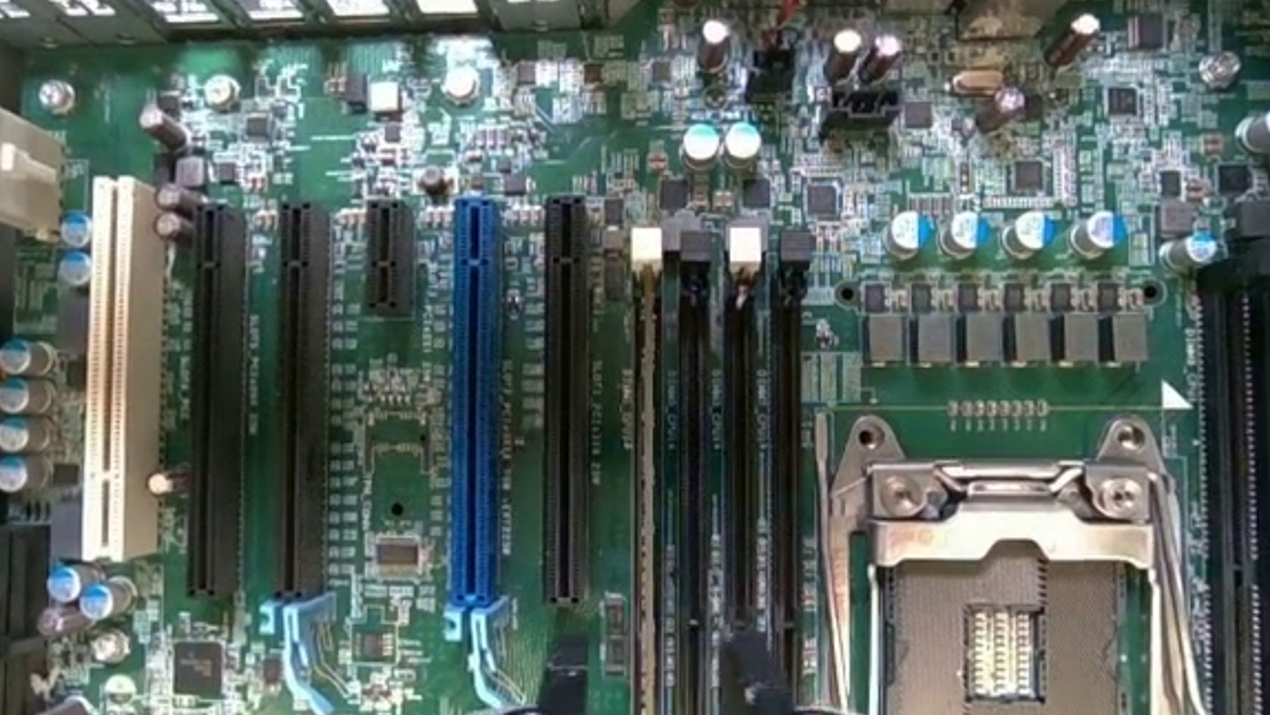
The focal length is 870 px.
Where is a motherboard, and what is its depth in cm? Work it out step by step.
Position in the image: (620, 346)
Edges: (46, 457), (1201, 423)
Apparent size = √((1201 - 46)² + (457 - 423)²) = 1156 px
True size ≈ 26.4 cm
Distance from the camera = focal length × true size / apparent size = 870 × 26.4 / 1156 = 19.9 cm
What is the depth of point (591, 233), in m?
0.201
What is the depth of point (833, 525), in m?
0.191
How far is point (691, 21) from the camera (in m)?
0.202
